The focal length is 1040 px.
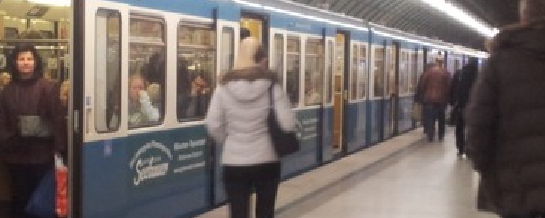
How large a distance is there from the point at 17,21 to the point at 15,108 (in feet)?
3.41

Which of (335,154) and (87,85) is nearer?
(87,85)

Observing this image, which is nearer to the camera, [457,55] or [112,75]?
[112,75]

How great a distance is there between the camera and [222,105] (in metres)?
6.60

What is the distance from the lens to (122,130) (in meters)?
8.27

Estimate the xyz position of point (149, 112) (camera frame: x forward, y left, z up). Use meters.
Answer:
(9.07, 1.07, -0.03)

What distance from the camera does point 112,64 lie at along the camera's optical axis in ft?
26.5

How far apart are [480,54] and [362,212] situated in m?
35.3

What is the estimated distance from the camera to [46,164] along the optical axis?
26.3 feet

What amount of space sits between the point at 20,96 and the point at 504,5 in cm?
4798

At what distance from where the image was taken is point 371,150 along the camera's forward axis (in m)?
18.6

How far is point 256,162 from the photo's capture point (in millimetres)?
6521

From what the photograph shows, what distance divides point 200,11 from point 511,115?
562cm

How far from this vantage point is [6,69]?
887 cm

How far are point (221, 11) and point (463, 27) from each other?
4901 cm

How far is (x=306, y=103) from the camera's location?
14395 millimetres

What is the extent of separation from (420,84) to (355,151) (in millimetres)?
2733

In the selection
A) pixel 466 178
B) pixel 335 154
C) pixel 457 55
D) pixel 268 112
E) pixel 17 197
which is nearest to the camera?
pixel 268 112

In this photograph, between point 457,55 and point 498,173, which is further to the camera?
point 457,55

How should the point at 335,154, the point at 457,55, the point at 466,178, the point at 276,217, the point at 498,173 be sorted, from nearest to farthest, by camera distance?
the point at 498,173 → the point at 276,217 → the point at 466,178 → the point at 335,154 → the point at 457,55

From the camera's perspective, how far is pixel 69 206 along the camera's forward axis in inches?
299

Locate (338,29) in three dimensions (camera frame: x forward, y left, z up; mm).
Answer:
(16871, -1060, 1279)

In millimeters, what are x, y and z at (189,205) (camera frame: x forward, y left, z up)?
(10005, 798, -927)
